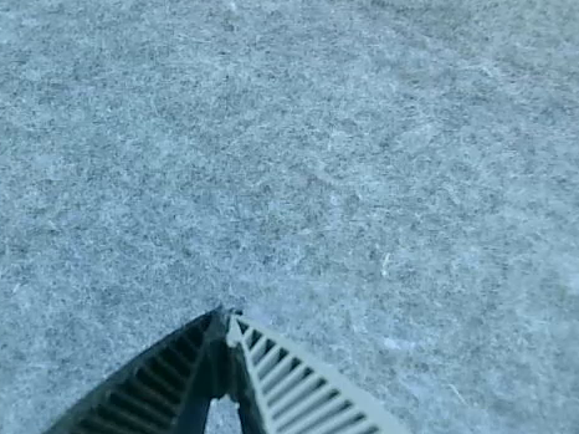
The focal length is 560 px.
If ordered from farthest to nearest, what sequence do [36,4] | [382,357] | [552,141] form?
[36,4]
[552,141]
[382,357]

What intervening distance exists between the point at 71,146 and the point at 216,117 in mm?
47

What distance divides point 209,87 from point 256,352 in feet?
0.34

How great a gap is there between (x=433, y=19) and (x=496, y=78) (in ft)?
0.10

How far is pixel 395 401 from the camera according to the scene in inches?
5.81

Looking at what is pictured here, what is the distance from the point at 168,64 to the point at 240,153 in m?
0.04

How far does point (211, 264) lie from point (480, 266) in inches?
3.00

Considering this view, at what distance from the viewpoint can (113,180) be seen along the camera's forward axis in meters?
0.17

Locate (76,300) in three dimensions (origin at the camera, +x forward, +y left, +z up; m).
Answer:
(0.158, 0.061, -0.024)

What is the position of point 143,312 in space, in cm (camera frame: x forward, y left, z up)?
(15.7, 4.1, -2.7)

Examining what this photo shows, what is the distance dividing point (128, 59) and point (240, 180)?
0.06 metres

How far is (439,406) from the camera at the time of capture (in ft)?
0.48

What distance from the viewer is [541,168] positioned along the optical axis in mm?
172

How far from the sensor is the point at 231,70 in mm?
186

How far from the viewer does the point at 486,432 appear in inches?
5.71

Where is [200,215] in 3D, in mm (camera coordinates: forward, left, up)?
(167, 27, 0)

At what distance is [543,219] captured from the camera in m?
0.17

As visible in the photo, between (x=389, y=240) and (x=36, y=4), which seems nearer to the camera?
(x=389, y=240)

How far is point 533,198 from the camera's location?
0.17 metres

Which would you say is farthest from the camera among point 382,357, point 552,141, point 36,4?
point 36,4

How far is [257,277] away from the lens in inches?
6.32

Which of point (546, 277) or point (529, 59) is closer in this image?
point (546, 277)

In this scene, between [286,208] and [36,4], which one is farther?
[36,4]
